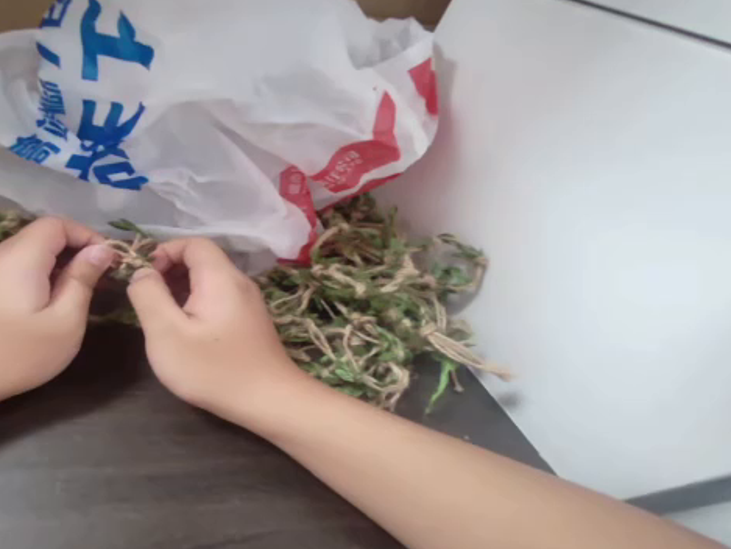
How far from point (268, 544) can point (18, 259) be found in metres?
0.20

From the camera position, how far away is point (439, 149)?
0.37m

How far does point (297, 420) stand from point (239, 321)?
0.213ft

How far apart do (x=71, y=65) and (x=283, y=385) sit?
8.72 inches

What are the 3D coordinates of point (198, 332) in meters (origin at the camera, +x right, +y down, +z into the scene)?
(-0.075, 0.034, 0.214)

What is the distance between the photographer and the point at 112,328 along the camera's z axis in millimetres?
251

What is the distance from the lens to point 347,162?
0.991 ft

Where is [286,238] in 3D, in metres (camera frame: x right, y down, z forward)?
(-0.050, -0.030, 0.312)

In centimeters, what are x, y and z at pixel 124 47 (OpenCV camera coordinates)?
(-10.6, -13.4, 21.4)

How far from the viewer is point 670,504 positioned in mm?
262

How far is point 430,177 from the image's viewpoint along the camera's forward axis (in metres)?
0.38

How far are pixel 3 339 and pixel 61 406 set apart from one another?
6.9cm

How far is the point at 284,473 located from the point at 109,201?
23.4 cm

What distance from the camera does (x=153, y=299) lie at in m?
0.22

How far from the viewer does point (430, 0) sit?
39.0 centimetres

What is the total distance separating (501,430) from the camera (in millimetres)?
319

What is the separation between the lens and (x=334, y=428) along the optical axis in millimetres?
218

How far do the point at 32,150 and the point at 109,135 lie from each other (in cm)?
4.0
